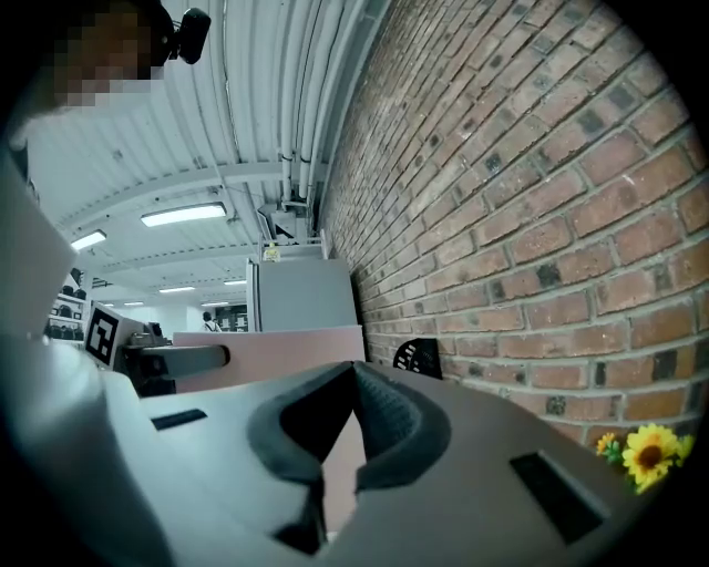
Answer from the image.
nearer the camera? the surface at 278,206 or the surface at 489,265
the surface at 489,265
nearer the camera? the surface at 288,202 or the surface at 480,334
the surface at 480,334
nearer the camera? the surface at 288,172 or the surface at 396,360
the surface at 396,360
